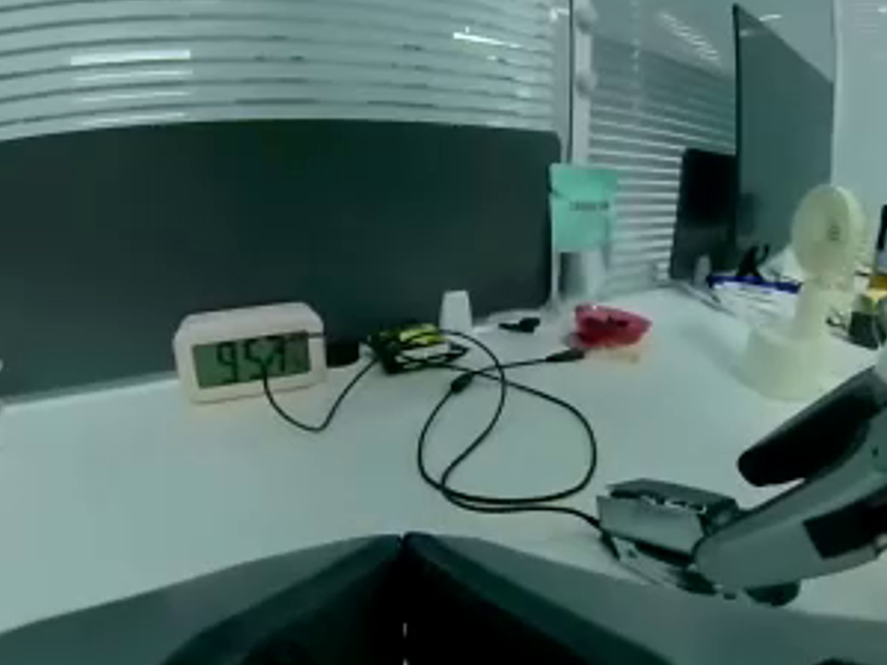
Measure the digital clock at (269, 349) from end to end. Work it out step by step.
Physical size ~ 13.9 cm
Opposite edges: (175, 361), (323, 343)
Size in the image = sqrt((323 - 175)**2 + (361 - 343)**2) = 149 px
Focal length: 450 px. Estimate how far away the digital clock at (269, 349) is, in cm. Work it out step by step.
Distance = focal length * physical size / size in the image = 450 * 13.9 / 149 = 42.0 cm
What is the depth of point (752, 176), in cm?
60.4
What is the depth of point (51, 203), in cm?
33.6
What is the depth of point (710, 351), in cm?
51.3
